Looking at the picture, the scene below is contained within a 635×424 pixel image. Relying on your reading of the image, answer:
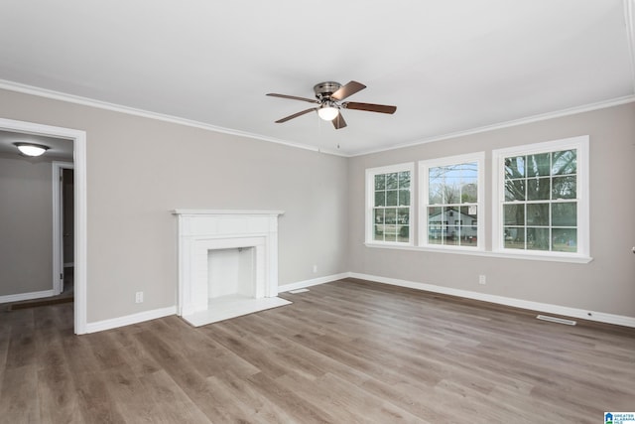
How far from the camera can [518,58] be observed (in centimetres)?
274

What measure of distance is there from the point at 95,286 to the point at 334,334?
9.28 feet

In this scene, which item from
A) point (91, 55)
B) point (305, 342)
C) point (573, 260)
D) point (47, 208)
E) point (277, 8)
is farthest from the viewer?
point (47, 208)

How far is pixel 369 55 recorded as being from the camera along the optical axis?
2.68m

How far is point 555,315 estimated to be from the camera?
4203 millimetres

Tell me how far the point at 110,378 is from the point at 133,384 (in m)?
0.25

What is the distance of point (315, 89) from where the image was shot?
10.6 ft

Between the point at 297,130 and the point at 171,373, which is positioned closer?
the point at 171,373

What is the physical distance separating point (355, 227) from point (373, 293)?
5.55 feet

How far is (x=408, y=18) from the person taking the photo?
2.21 metres

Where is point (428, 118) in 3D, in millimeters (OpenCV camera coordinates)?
(1512, -1275, 4395)

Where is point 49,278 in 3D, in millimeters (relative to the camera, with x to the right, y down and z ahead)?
(-4564, 1130, 5469)

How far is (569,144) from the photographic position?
13.6ft

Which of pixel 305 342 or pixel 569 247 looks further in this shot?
pixel 569 247

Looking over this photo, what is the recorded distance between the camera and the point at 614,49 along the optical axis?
8.50ft

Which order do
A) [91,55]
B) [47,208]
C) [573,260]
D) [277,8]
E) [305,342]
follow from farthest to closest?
1. [47,208]
2. [573,260]
3. [305,342]
4. [91,55]
5. [277,8]

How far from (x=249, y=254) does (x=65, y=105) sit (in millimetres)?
3042

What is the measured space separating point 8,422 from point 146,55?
281 centimetres

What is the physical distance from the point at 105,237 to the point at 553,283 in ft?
18.7

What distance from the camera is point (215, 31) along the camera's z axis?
7.78 feet

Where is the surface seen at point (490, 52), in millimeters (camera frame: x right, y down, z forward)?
(1420, -1310, 2637)

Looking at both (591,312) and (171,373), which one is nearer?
(171,373)

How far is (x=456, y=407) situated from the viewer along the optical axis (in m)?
2.26
